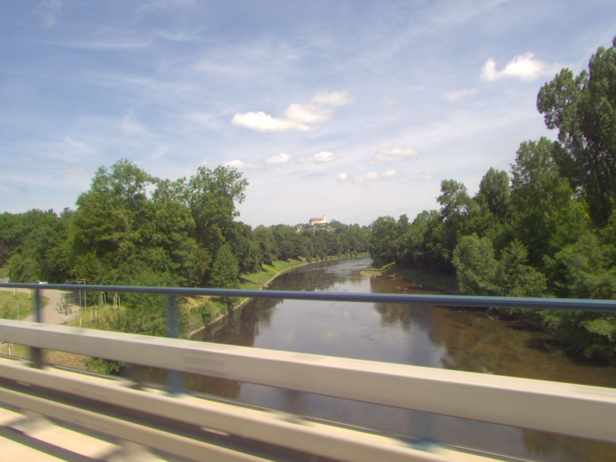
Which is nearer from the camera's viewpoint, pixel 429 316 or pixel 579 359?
pixel 429 316

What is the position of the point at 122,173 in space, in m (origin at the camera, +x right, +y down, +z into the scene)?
(-27.22, -8.00, 70.77)

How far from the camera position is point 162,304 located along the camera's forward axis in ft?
174

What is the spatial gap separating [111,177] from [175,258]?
1511 centimetres

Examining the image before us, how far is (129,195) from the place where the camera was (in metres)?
72.8

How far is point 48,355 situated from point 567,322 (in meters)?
50.3

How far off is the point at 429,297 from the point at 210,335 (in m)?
70.6

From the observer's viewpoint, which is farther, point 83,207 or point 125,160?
point 125,160

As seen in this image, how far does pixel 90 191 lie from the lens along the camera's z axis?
81086mm

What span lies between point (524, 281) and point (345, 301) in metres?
71.4

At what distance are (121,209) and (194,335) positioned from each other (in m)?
21.1

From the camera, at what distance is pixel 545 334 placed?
5809 cm

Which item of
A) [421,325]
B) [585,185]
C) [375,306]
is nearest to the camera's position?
[421,325]

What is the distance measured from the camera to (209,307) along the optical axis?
70.8 metres

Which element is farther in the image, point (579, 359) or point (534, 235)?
point (534, 235)

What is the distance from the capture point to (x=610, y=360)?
139 feet

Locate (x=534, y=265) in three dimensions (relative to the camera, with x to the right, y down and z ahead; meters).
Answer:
(33.79, 4.99, 70.27)

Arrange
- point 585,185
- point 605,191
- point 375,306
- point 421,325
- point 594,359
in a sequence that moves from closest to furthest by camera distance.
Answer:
1. point 421,325
2. point 375,306
3. point 594,359
4. point 605,191
5. point 585,185

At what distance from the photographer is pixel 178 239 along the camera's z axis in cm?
7296

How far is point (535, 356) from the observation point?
57901mm

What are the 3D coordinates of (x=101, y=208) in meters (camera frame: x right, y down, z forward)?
(-29.30, -2.94, 68.18)

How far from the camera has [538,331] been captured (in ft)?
202

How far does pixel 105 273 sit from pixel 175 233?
11.9 metres
